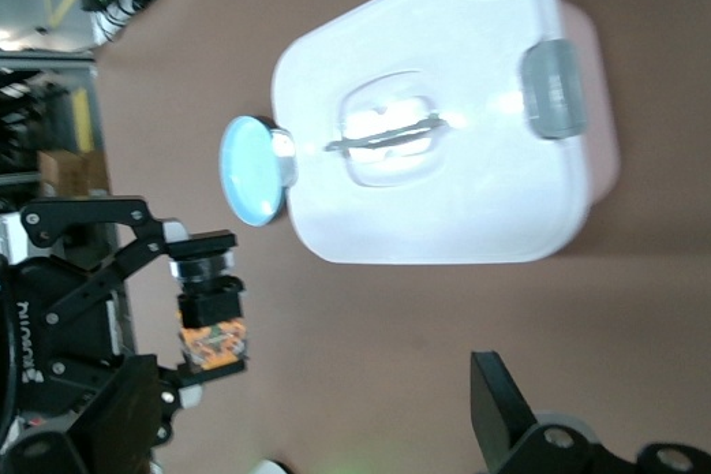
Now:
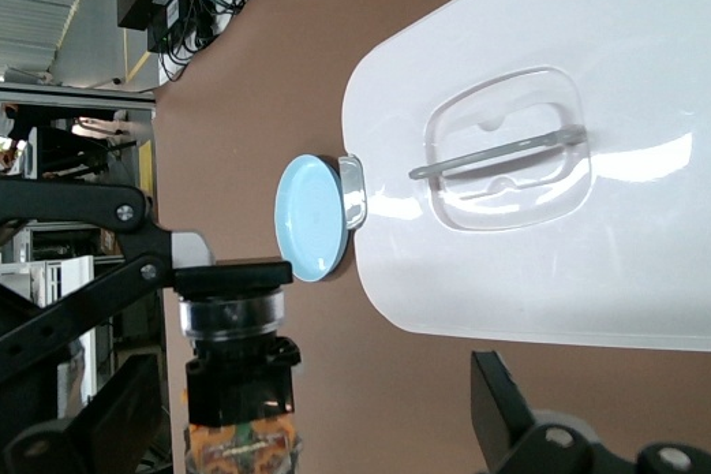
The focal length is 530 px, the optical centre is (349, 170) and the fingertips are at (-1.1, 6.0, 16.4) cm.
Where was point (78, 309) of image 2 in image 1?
[116, 271]
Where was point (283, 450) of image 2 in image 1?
[238, 338]
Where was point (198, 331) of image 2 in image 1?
[184, 277]
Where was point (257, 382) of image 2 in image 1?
[220, 302]
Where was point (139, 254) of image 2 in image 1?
[146, 237]
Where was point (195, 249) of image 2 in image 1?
[178, 231]
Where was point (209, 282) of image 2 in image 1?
[188, 249]
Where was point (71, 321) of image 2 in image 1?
[113, 278]
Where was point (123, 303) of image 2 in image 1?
[139, 265]
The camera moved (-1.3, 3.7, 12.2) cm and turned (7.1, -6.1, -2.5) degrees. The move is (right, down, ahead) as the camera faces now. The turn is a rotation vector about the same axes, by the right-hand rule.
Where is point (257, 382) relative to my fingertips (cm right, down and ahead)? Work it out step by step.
In image 1: (220, 302)
Lens distortion: small, but the parallax is too slight for a reliable depth
Depth by eye ≈ 15.8 cm
Right of the camera = (x - centre x) × depth / focal length = (257 - 349) × 15.8 / 530 = -2.7 cm
Down from the camera = (y - centre y) × depth / focal length = (382 - 170) × 15.8 / 530 = 6.3 cm
From the fingertips = (right, down, depth) - fingertips = (-2.7, 6.3, 15.8) - (-1.1, 6.0, 16.4) = (-1.6, 0.3, -0.6) cm
Between the fingers? yes
